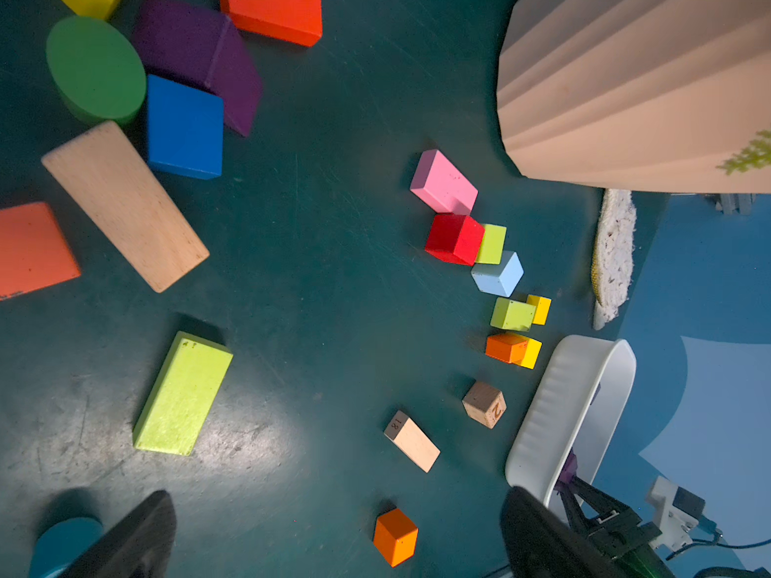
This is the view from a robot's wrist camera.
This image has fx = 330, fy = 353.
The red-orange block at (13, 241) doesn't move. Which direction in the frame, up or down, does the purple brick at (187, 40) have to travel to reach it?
down
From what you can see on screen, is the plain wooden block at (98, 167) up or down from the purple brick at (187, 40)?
down
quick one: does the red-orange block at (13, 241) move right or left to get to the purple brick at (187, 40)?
right
